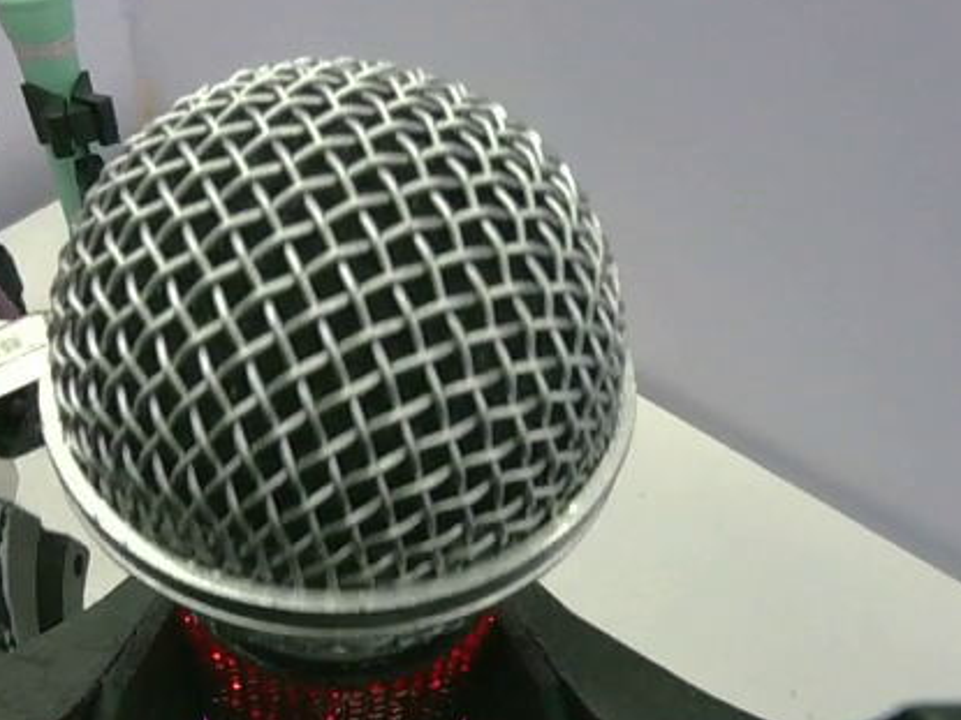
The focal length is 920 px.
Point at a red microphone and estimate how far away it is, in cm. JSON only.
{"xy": [341, 390], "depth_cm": 7.5}
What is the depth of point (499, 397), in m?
0.08
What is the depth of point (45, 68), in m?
0.53
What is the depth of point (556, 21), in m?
0.64
